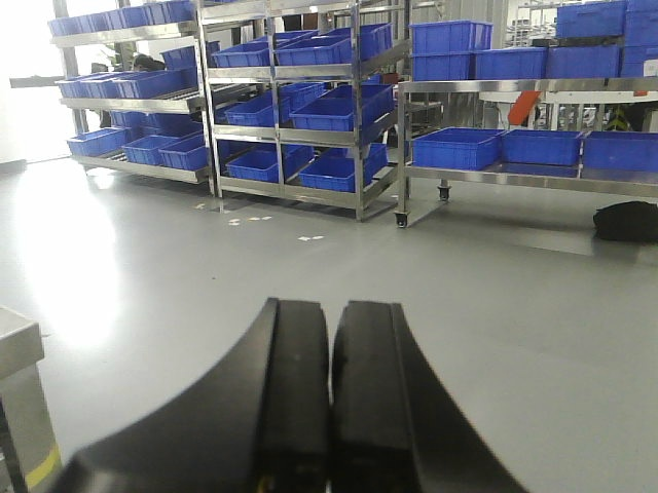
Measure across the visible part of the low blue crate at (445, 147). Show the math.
Actual size ≈ 49.0 cm
Endpoints: (413, 146), (500, 151)
Size in pixels = sqrt((500 - 413)^2 + (151 - 146)^2) = 87 px
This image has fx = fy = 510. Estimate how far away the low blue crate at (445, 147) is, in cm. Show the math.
Depth = focal length * actual size / size in pixels = 510 * 49.0 / 87 = 287.2 cm
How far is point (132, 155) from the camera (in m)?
4.052
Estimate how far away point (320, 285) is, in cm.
225.2
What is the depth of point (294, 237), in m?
2.842
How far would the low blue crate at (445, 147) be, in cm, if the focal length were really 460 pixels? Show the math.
Depth = focal length * actual size / size in pixels = 460 * 49.0 / 87 = 259.1 cm
